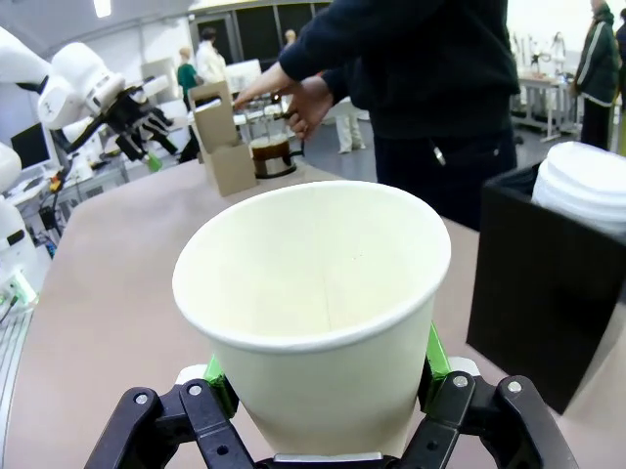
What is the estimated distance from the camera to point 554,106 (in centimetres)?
404.5

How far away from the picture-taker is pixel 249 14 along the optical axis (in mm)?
5638

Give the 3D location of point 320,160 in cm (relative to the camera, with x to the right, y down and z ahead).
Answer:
(7.8, -95.2, 410.7)

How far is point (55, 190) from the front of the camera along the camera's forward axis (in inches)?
71.53

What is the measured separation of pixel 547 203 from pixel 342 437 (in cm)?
18.9

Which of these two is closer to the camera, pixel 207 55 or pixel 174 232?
pixel 174 232

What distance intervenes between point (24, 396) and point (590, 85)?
357.1 centimetres

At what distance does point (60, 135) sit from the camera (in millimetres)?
614

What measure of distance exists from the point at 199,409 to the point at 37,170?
11.364 ft

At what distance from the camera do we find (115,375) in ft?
0.990

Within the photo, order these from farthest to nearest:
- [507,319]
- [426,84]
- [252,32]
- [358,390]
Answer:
1. [252,32]
2. [426,84]
3. [507,319]
4. [358,390]

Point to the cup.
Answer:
[323, 283]

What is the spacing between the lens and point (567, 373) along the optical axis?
18.0 centimetres

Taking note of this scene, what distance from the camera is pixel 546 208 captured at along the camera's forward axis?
0.169 meters

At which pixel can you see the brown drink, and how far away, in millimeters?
[272,152], 742 millimeters

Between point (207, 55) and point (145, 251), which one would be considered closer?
point (145, 251)

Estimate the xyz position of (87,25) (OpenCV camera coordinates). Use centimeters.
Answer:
(-356.3, -340.6, 403.2)

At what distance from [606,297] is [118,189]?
112.8 cm

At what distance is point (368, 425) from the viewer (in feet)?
0.326
